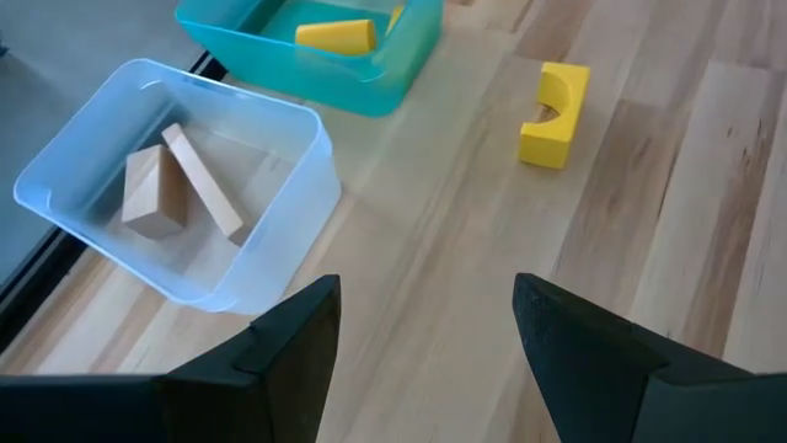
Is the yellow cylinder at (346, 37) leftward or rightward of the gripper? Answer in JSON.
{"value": "left"}
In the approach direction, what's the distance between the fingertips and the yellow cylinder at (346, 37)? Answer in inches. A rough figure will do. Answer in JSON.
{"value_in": 10}
